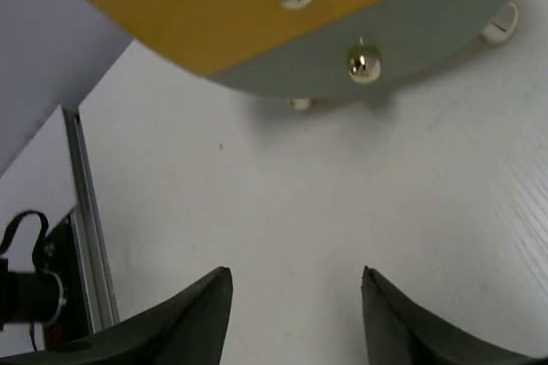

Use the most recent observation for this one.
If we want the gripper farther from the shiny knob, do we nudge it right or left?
left

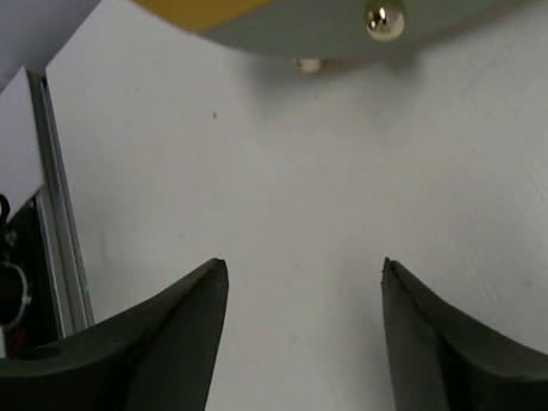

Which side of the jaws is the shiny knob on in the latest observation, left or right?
right

